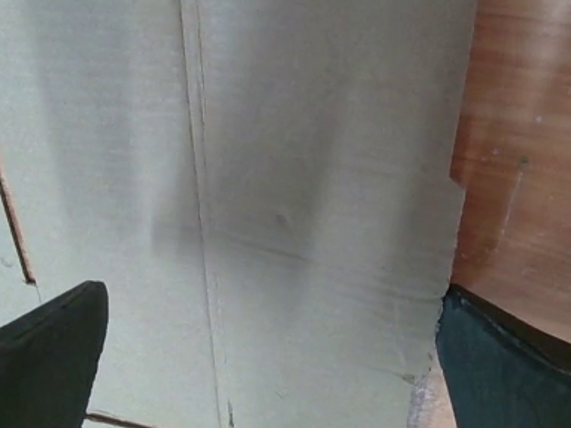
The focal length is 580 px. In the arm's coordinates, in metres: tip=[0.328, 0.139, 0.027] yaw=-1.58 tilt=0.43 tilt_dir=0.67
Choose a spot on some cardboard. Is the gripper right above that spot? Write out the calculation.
Cardboard: at (212, 55)
Going straight down, the gripper lands at: (264, 264)
Offset right in the picture ~ -0.012 m
Offset up in the picture ~ 0.058 m
Picture right, in the arm's axes = (cos(yaw), sin(yaw)) = (cos(-1.58), sin(-1.58)) = (-0.009, -1.000)
Picture up, in the arm's axes = (-sin(yaw), cos(yaw)) = (1.000, -0.009)
Move = offset right * picture right + offset up * picture up = -0.012 * (-0.009, -1.000) + 0.058 * (1.000, -0.009) = (0.058, 0.011) m
Target = tip + move = (0.328, 0.139) + (0.058, 0.011) = (0.386, 0.150) m
Length of the move = sqrt(0.058**2 + 0.011**2) = 0.059 m
Lined up (within 0.02 m)? 0.059 >= 0.02, so no
